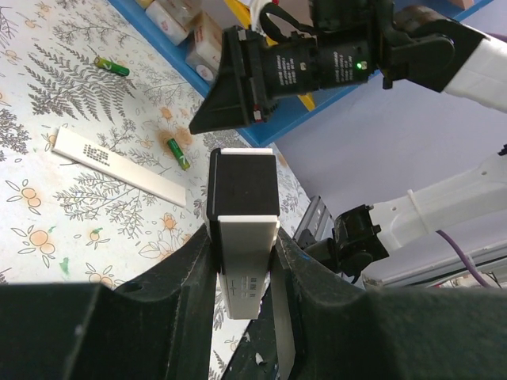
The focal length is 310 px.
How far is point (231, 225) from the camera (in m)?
0.096
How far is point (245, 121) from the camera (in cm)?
33.9
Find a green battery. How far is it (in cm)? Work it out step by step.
Pixel: (101, 62)
Opposite edges: (95, 60), (128, 73)
Apparent size = √((128 - 95)² + (73 - 60)²) = 35 px
True size ≈ 4.0 cm
Depth = focal length × true size / apparent size = 310 × 4.0 / 35 = 35.4 cm
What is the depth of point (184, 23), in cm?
50.5
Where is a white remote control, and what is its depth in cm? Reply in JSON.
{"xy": [71, 146], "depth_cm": 27.6}
